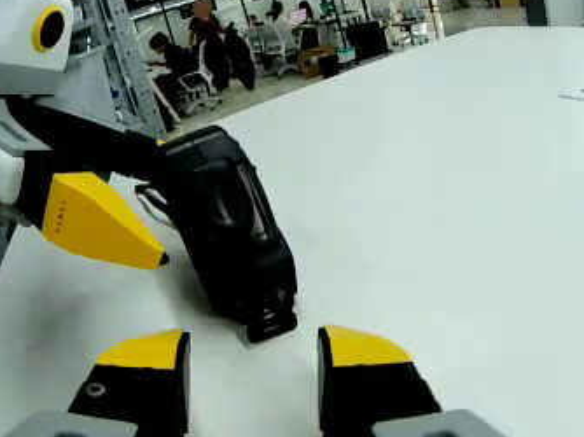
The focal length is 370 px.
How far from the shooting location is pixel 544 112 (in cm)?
29.2

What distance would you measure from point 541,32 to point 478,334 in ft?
2.832

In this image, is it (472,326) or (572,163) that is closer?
(472,326)

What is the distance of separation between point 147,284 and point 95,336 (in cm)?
5.2

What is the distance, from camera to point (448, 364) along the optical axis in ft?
0.426

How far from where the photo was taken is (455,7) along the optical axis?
4.487m

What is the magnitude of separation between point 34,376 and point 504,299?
0.245 meters

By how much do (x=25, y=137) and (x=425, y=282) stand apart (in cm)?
19.5

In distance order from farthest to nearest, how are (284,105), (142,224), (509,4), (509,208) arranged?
(509,4) → (284,105) → (509,208) → (142,224)

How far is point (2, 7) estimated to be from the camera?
0.395 ft

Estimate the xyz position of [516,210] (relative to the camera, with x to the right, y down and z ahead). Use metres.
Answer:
(0.135, 0.001, 0.193)

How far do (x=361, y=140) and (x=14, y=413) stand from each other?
35.5 cm

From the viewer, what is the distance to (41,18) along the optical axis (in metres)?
0.137

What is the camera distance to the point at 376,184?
269mm

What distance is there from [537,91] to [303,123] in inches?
11.68

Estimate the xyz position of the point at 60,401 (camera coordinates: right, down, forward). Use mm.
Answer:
(-112, 99, 145)

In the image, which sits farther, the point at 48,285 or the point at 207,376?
the point at 48,285

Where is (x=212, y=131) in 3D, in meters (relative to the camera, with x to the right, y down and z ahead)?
(-0.040, -0.043, 0.179)

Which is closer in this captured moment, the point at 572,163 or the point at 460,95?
the point at 572,163

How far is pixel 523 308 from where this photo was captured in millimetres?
138

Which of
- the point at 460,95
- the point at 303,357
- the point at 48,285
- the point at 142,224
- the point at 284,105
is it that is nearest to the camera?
the point at 142,224

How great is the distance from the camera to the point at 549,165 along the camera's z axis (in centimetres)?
22.0

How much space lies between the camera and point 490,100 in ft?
1.175
